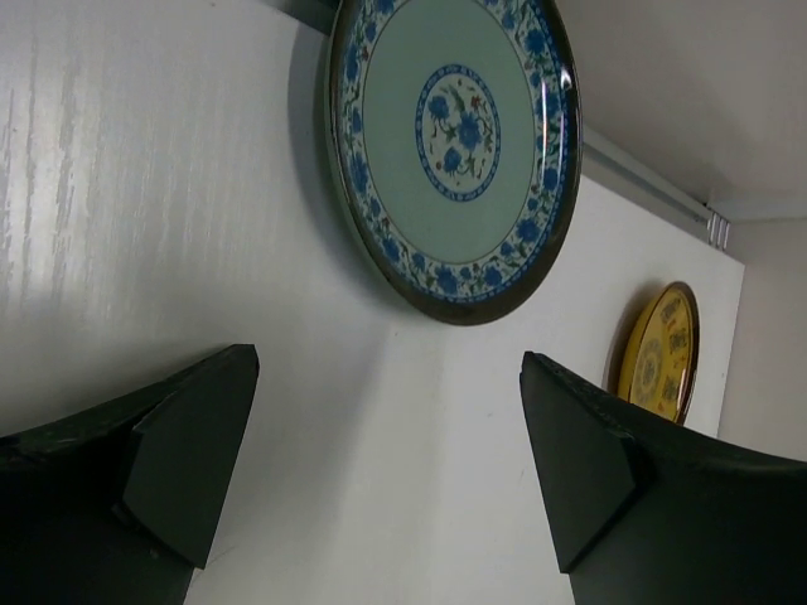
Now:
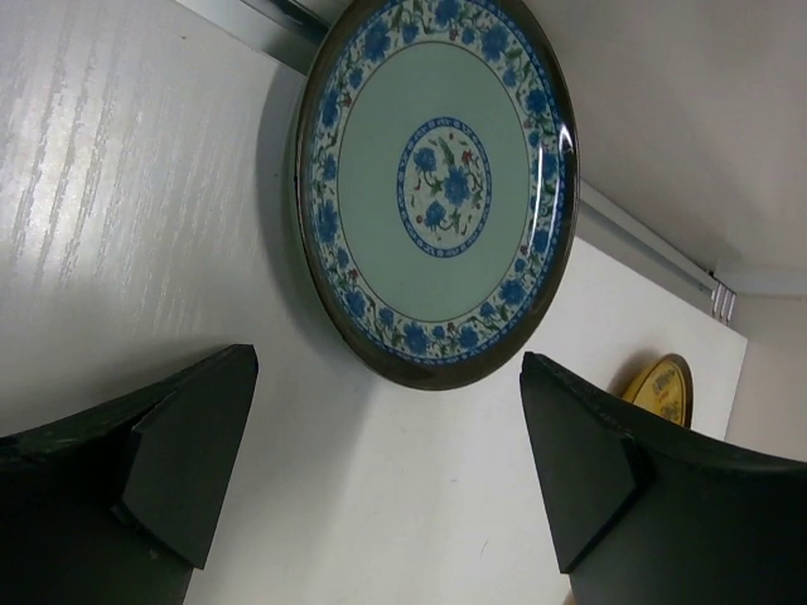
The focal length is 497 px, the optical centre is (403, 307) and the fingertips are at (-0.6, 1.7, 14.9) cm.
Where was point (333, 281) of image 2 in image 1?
[370, 229]
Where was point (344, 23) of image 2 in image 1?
out of view
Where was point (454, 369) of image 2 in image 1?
[483, 307]
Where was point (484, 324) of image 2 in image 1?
[506, 262]
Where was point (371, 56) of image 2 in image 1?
[382, 8]
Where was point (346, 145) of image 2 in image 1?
[367, 98]
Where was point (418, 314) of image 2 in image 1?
[445, 257]
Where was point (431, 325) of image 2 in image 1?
[458, 267]
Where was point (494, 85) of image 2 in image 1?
[494, 28]
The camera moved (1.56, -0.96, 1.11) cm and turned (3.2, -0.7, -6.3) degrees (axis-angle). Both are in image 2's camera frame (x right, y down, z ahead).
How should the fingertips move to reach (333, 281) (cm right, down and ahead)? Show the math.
Same point in image 1: (370, 229)
Lens distortion: small
With the camera's turn undone = (370, 229) rotated by (-3.2, 0.7, 6.3) degrees = (383, 254)
Shift in x = 383 - 333 = 50 px
Pixels from centre = 383 - 403 = -20 px
Depth = (focal length · move right - pixels from centre · move ahead) / shift = (497 · 1.56 - (-20) · 1.11) / 50 = (775.32 - (-22.2)) / 50 = 797.52 / 50 = 16.0 cm
Right of the camera = (x - centre x) · depth / focal length = (333 - 403) · 16.0 / 497 = -2.3 cm
Down from the camera = (y - centre y) · depth / focal length = (281 - 307) · 16.0 / 497 = -0.8 cm
From the fingertips = (right, down, depth) - fingertips = (-2.3, -0.8, 16.0) - (-0.6, 1.7, 14.9) = (-1.7, -2.5, 1.1) cm
Between the fingers? no
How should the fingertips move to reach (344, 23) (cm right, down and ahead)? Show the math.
Same point in image 1: out of view, so can't triangulate
Estimated depth ≈ 14.0 cm
Right of the camera = (x - centre x) · depth / focal length = (344 - 403) · 14.0 / 497 = -1.7 cm
Down from the camera = (y - centre y) · depth / focal length = (23 - 307) · 14.0 / 497 = -8.0 cm
From the fingertips = (right, down, depth) - fingertips = (-1.7, -8.0, 14.0) - (-0.6, 1.7, 14.9) = (-1.1, -9.7, -0.9) cm
Between the fingers? no
